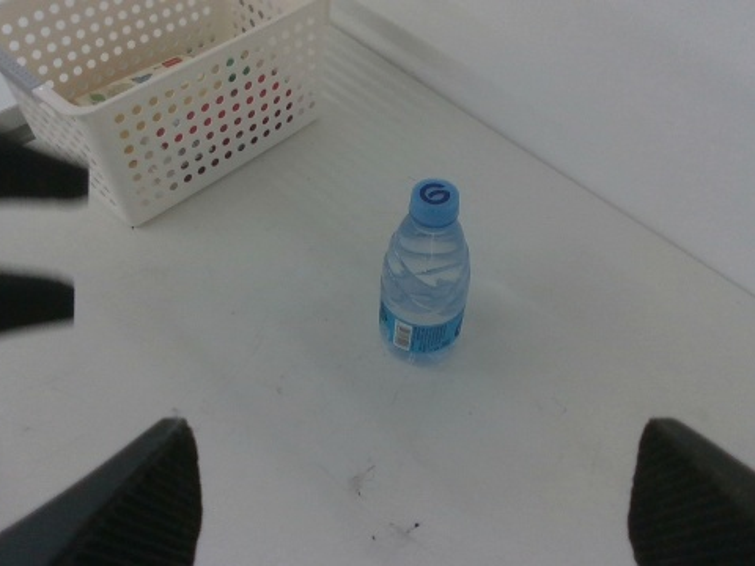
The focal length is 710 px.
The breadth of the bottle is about 0.061 meters.
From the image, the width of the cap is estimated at 0.030 meters.
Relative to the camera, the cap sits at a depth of 0.452 meters.
